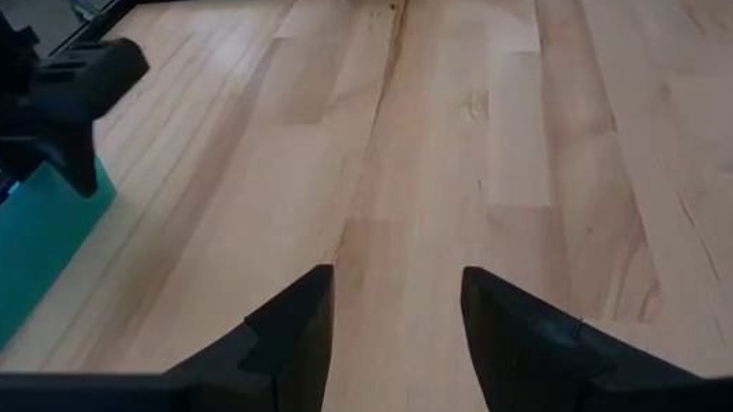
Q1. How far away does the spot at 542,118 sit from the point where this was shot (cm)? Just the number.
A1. 35.6

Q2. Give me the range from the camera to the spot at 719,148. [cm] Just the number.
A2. 31.0

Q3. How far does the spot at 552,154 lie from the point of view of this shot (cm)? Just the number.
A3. 32.8

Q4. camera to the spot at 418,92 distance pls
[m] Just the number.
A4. 0.401

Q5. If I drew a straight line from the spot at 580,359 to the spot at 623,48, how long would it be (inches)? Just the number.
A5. 16.8

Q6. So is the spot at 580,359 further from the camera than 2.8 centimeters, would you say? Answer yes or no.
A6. Yes

